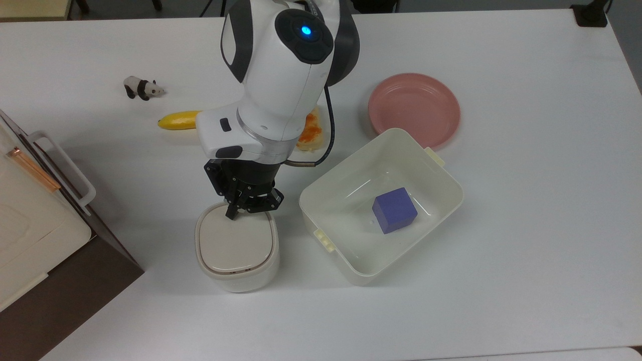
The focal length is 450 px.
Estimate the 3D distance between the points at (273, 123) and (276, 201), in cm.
17.3
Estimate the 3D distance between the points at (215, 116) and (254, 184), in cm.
11.2
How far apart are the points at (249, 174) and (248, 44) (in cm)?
17.4
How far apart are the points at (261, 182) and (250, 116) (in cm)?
11.8
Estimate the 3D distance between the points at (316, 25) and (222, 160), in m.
0.263
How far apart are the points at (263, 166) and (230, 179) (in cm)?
8.0
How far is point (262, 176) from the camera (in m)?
0.607
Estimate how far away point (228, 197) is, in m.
0.688
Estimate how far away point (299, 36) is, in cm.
46.5
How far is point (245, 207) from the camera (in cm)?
69.8
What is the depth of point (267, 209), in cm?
67.4
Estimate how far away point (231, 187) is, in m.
0.662
